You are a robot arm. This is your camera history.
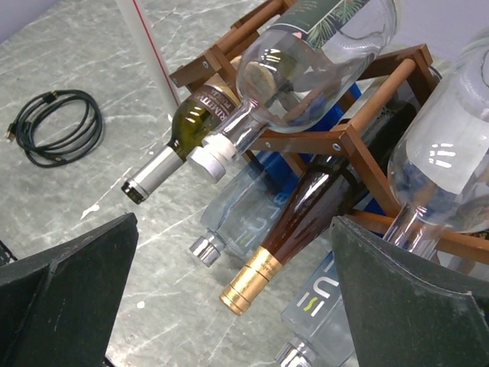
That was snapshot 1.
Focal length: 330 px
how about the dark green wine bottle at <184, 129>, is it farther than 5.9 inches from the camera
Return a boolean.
true
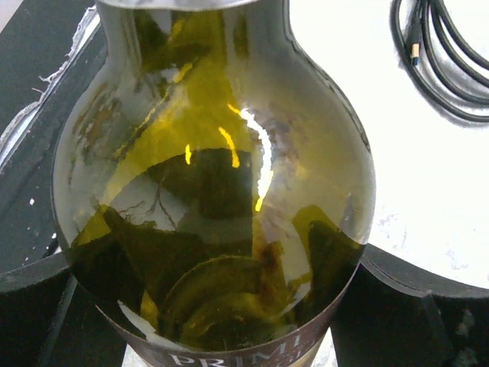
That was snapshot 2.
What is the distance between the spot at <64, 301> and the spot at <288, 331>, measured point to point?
Just about 2 inches.
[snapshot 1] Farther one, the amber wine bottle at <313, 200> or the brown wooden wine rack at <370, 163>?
That would be the amber wine bottle.
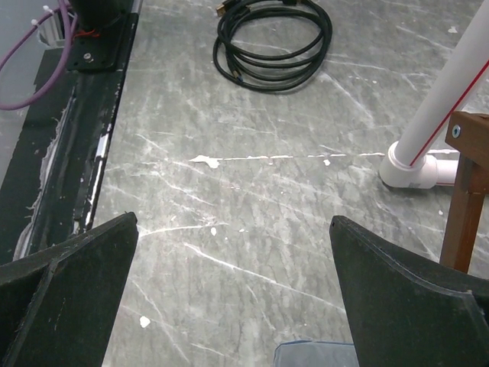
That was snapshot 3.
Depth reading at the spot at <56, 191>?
Its depth is about 15 inches.
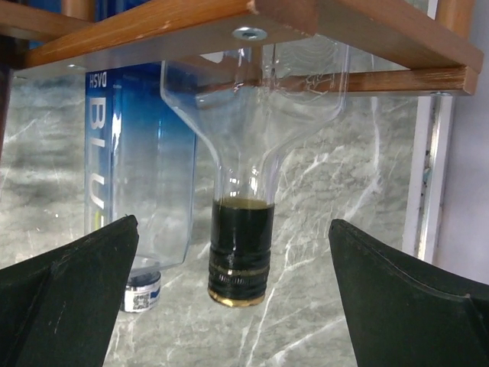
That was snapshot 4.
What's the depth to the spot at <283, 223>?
Roughly 12 inches from the viewpoint.
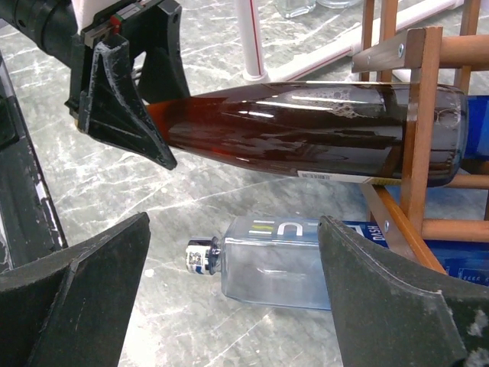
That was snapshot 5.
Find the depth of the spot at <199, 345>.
Around 13 inches.
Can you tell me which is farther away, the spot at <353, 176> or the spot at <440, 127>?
The spot at <353, 176> is further.
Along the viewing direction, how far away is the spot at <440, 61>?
The depth is 7 inches.
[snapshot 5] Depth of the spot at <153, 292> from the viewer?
Roughly 14 inches.
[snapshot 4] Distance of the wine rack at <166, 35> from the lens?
The wine rack at <166, 35> sits about 3 inches away.
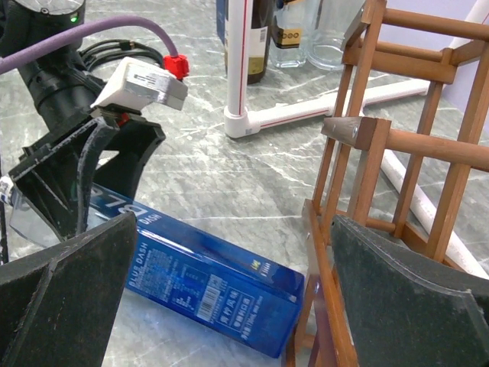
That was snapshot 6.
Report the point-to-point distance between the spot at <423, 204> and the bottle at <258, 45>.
13 inches
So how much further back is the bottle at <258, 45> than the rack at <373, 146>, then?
It's 13 inches deeper.
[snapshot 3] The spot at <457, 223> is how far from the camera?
The spot at <457, 223> sits about 8 inches away.
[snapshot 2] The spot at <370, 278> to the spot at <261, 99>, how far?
Straight line: 2 inches.
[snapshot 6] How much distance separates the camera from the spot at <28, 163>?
About 11 inches.
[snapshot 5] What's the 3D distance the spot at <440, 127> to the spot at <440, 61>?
Close to 2 inches.
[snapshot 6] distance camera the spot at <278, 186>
The depth is 18 inches.
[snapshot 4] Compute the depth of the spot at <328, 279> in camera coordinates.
Around 12 inches.
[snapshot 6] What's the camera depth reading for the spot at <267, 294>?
Looks like 11 inches.
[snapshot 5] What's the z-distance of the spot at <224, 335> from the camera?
About 13 inches from the camera.
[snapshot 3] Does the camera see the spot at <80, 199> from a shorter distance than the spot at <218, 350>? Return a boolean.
false
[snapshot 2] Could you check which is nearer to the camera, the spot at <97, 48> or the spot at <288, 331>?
The nearer one is the spot at <288, 331>.
